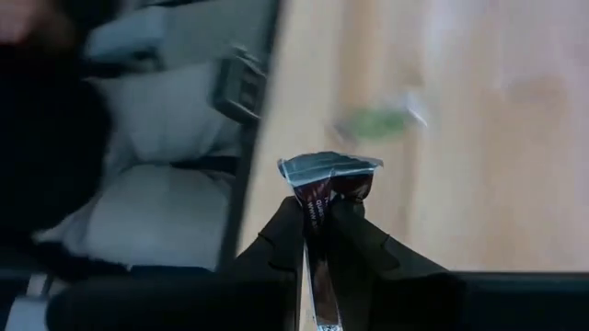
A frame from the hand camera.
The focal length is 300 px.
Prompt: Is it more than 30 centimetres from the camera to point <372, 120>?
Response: no

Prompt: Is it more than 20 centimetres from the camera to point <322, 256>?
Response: no

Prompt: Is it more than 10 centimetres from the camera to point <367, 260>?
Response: no

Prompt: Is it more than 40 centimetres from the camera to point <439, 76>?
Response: no

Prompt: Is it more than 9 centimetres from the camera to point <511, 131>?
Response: yes

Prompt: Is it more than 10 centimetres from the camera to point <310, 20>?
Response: yes

